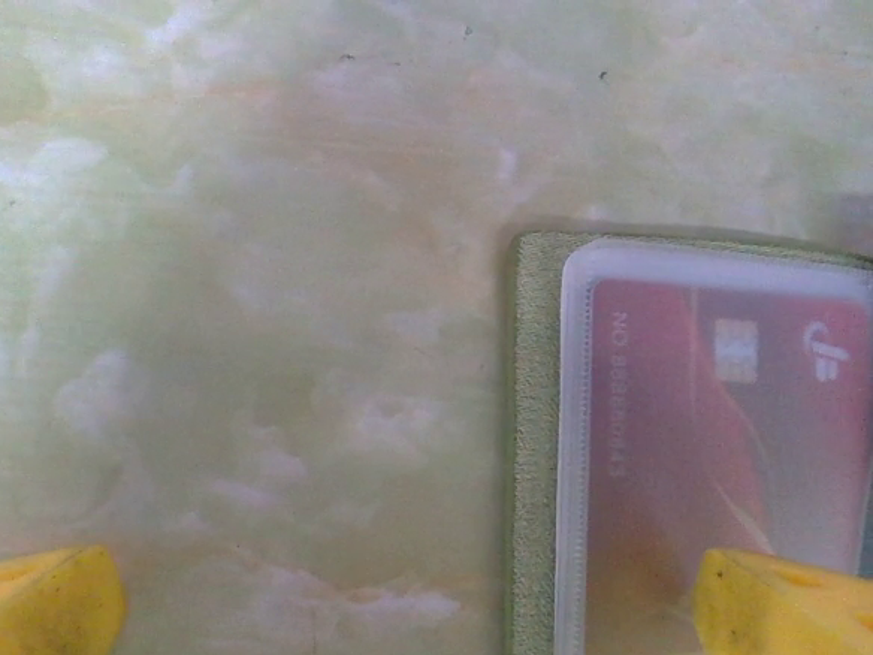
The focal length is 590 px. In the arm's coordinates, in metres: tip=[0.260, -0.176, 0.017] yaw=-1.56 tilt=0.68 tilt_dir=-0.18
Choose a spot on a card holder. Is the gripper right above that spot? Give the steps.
Card holder: at (529, 494)
Spot straight below the gripper: (395, 536)
Error right in the picture ≈ 0.025 m
Error up in the picture ≈ 0.008 m
Picture right, in the arm's axes = (cos(yaw), sin(yaw)) = (cos(-1.56), sin(-1.56)) = (0.011, -1.000)
Picture up, in the arm's axes = (-sin(yaw), cos(yaw)) = (1.000, 0.011)
Move = error right × picture right + error up × picture up = 0.025 × (0.011, -1.000) + 0.008 × (1.000, 0.011) = (0.008, -0.025) m
Goal = tip + move = (0.260, -0.176) + (0.008, -0.025) = (0.268, -0.201) m
Length of the move = √(0.008² + (-0.025)²) = 0.026 m
Lined up (within 0.02 m)? 0.026 ≥ 0.02, so no
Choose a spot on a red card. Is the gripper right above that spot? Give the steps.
Red card: at (724, 449)
Spot straight below the gripper: (395, 536)
Error right in the picture ≈ 0.061 m
Error up in the picture ≈ 0.016 m
Picture right, in the arm's axes = (cos(yaw), sin(yaw)) = (cos(-1.56), sin(-1.56)) = (0.011, -1.000)
Picture up, in the arm's axes = (-sin(yaw), cos(yaw)) = (1.000, 0.011)
Move = error right × picture right + error up × picture up = 0.061 × (0.011, -1.000) + 0.016 × (1.000, 0.011) = (0.017, -0.061) m
Goal = tip + move = (0.260, -0.176) + (0.017, -0.061) = (0.277, -0.237) m
Length of the move = √(0.017² + (-0.061)²) = 0.063 m
Lined up (within 0.02 m)? 0.063 ≥ 0.02, so no
